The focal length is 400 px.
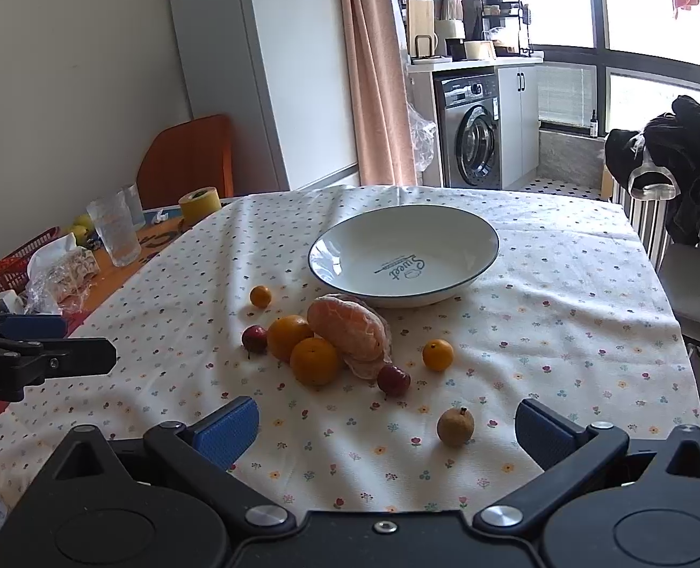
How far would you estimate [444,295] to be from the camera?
357 millimetres

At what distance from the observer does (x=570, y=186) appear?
2490 millimetres

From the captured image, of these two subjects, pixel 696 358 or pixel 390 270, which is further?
pixel 696 358

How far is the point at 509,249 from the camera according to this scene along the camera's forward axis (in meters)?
0.457

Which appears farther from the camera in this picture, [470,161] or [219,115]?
[470,161]

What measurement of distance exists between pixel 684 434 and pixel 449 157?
6.260 feet

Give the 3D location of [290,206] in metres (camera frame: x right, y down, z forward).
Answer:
(-0.108, -0.138, 0.706)

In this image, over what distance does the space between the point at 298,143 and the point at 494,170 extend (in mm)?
1368

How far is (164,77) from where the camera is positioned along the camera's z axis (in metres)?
1.309

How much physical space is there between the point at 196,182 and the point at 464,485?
1314 millimetres

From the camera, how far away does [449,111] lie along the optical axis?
5.637 ft

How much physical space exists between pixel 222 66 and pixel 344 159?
1.825 feet

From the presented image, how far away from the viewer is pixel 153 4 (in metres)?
1.148

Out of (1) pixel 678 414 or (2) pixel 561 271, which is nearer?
(1) pixel 678 414

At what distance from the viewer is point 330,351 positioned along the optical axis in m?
0.319

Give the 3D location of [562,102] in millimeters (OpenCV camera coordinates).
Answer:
(1500, -1344, 2397)

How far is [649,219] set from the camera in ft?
3.408

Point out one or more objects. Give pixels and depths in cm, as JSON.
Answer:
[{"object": "counter", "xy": [562, 293], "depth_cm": 36.4}, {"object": "white bowl", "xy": [352, 250], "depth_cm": 48.6}, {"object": "dark red fruit", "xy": [255, 339], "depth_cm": 36.6}, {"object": "small tan fruit", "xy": [455, 426], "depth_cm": 24.4}, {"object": "white cloth", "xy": [213, 283], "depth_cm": 51.0}, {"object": "big peeled citrus", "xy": [350, 328], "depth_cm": 32.0}]
